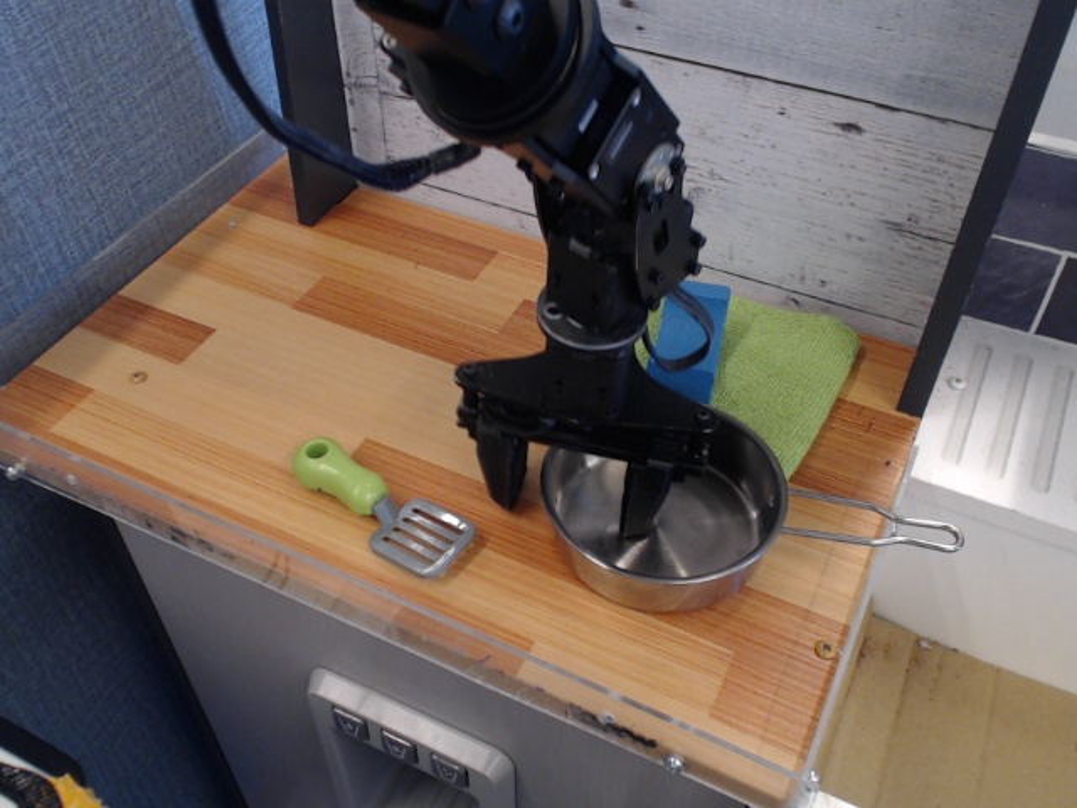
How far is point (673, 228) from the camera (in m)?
0.329
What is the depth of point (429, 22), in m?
0.210
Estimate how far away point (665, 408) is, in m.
0.392
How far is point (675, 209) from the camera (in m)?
0.323
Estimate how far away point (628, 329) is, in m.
0.354
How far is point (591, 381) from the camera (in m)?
0.372
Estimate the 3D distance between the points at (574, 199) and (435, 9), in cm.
14.8
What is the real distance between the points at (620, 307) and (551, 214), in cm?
3.9
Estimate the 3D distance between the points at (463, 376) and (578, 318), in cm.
6.5
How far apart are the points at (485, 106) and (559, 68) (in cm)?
1.9
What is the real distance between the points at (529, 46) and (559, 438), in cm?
20.2
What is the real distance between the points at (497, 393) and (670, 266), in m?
0.089
